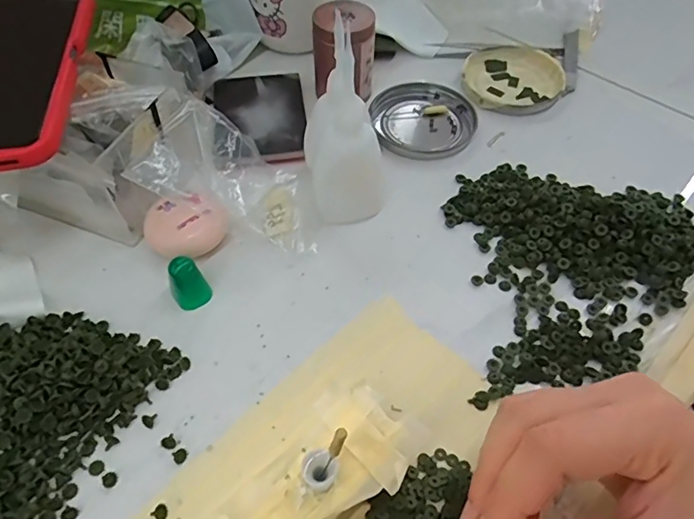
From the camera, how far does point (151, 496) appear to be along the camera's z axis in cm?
24.6

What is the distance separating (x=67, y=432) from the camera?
0.857 feet

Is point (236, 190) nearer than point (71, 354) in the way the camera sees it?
No

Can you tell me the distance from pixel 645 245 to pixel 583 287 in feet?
0.152

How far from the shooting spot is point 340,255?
0.329 m

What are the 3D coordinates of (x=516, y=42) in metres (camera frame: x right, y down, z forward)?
(0.151, -0.193, 0.474)

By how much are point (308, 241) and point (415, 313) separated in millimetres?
80

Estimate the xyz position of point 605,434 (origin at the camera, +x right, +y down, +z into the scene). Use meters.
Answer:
(0.089, 0.061, 0.184)

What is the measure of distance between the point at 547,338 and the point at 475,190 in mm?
116

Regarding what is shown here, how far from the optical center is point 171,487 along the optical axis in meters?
0.248

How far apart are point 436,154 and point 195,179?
6.70 inches

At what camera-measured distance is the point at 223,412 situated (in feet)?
0.891

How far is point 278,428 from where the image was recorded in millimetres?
267

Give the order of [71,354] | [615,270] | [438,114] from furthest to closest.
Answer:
[438,114] → [615,270] → [71,354]

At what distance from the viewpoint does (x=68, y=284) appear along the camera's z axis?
314 mm

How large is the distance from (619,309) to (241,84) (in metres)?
0.318

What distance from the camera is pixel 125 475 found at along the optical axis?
0.827 ft

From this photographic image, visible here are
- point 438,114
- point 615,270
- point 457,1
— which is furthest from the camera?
point 457,1

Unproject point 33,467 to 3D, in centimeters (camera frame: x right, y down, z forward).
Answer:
(-14.6, 9.7, 24.8)

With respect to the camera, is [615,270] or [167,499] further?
[615,270]

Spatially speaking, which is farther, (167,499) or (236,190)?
(236,190)

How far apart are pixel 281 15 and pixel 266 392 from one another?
0.304 m

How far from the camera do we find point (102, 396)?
0.269m
